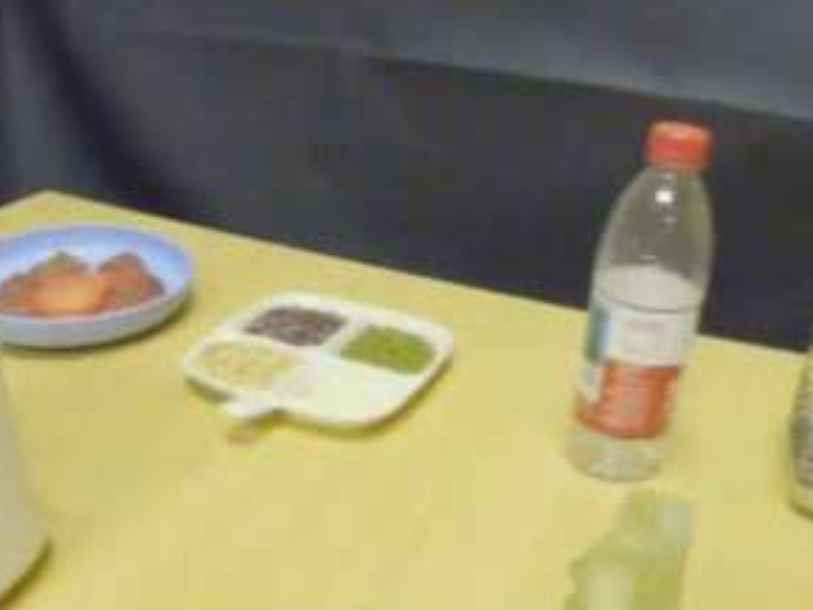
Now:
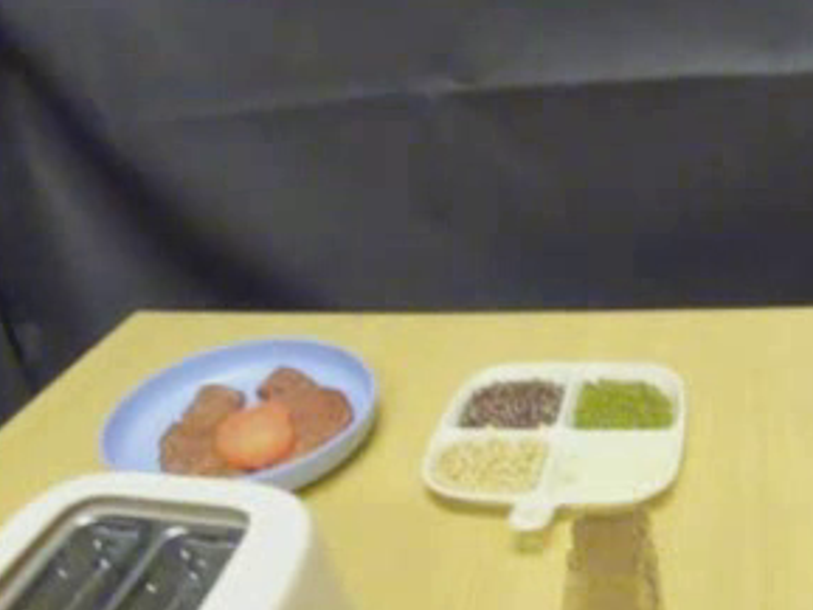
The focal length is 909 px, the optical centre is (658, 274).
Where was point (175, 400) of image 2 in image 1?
[31, 258]
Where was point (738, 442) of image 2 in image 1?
[476, 406]
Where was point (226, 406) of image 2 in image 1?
[65, 270]
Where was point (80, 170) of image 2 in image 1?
[41, 63]
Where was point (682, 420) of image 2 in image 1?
[431, 373]
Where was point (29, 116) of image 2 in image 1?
[13, 6]
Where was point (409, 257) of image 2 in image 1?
[288, 200]
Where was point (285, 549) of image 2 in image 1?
out of view
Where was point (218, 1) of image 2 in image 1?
out of view
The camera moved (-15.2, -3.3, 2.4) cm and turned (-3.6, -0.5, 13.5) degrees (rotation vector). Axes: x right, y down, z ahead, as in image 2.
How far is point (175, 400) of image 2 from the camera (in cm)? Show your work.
In image 1: (31, 258)
Lens distortion: too large to triangulate
Depth ≈ 61.7 cm
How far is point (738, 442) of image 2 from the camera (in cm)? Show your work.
In image 1: (476, 406)
Lens distortion: too large to triangulate
Depth ≈ 57.6 cm
